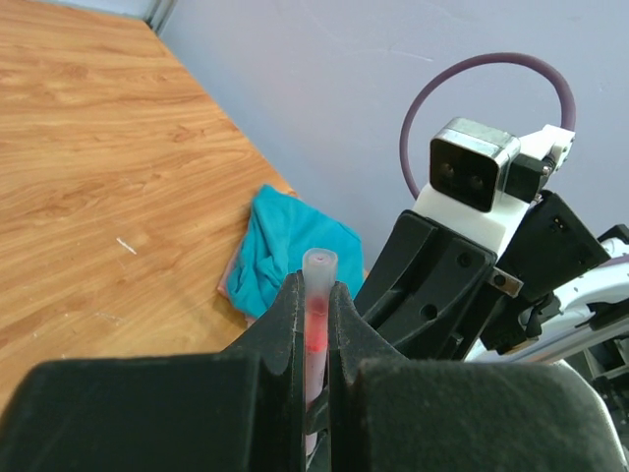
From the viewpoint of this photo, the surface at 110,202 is 17.6 inches away.
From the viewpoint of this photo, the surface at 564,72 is 22.7 inches away.
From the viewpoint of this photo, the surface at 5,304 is 12.4 inches away.
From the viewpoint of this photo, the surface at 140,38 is 27.8 inches away.
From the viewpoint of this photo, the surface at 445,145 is 8.1 inches away.
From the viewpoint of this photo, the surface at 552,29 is 22.3 inches away.
